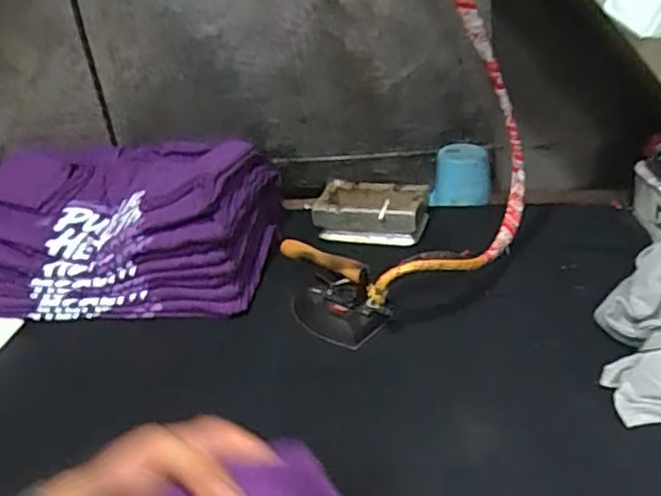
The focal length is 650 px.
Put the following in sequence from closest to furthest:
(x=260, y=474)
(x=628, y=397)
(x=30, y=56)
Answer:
1. (x=260, y=474)
2. (x=628, y=397)
3. (x=30, y=56)

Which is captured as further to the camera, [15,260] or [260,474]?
[15,260]

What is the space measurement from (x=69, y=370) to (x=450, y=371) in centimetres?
66.1

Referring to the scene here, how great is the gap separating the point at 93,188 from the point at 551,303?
0.894 metres

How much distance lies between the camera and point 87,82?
154.1 centimetres

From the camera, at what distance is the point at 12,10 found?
1.501 metres

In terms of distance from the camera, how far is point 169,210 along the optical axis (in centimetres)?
108.2

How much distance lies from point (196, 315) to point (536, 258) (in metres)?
0.600

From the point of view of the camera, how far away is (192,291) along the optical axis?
109.8 cm

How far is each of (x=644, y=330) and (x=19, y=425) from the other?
3.390ft

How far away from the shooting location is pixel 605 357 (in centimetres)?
90.6

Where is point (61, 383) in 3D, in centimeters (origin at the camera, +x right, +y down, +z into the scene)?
(-46.1, 23.4, 116.3)

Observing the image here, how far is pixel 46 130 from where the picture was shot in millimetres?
1673

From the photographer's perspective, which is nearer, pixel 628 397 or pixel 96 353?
pixel 628 397

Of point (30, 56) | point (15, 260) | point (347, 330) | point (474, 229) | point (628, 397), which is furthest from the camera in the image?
point (30, 56)

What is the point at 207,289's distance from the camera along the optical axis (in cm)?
109.3

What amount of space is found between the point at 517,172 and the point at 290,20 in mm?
630

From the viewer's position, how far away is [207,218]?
3.456 feet

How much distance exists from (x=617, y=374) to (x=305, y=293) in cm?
49.6

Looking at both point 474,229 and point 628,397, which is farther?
point 474,229

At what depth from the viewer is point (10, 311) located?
1155mm

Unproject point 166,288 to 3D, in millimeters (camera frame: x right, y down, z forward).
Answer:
(-270, 67, 1102)

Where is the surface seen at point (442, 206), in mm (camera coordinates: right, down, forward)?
(240, -88, 1374)
